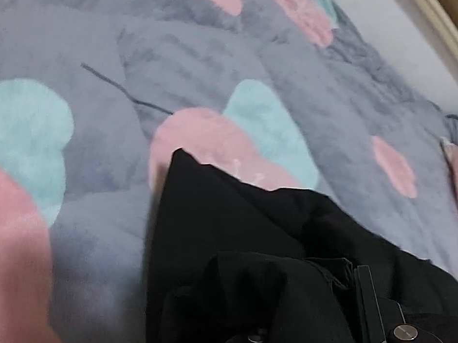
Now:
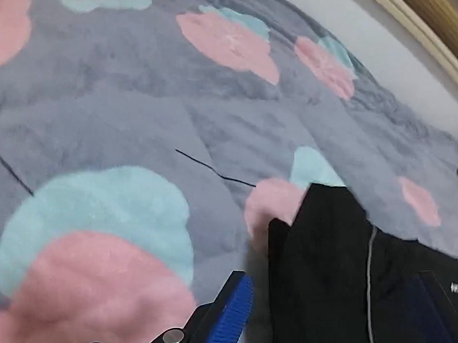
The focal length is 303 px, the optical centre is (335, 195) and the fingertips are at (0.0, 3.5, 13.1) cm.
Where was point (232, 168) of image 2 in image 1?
[150, 90]
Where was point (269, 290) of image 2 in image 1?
[151, 248]
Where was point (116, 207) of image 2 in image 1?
out of view
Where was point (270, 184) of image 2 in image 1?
[194, 114]
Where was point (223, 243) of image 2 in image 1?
[109, 177]
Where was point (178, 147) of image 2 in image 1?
[87, 62]
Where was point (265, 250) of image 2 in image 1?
[159, 195]
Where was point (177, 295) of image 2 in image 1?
[33, 237]
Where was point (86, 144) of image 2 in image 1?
out of view
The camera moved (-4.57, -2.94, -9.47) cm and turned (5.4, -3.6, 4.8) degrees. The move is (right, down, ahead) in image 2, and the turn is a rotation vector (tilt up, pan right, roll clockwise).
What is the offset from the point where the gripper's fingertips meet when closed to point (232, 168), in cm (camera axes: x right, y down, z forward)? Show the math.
Match in image 1: (150, 90)
Lens distortion: too large to triangulate
Estimated depth ≈ 34.7 cm
Right of the camera ≈ -12.3 cm
Down from the camera ≈ -3.3 cm
From the fingertips = (right, down, depth) - fingertips = (-12.3, -3.3, 34.7) - (0.0, 3.5, 13.1) = (-12.3, -6.8, 21.6) cm
Between the fingers? no
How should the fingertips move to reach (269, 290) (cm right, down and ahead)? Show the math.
Match in image 1: (151, 248)
Lens distortion: too large to triangulate
Estimated depth ≈ 26.3 cm
Right of the camera ≈ -6.1 cm
Down from the camera ≈ 8.7 cm
From the fingertips = (right, down, depth) - fingertips = (-6.1, 8.7, 26.3) - (0.0, 3.5, 13.1) = (-6.1, 5.2, 13.2) cm
Between the fingers? no
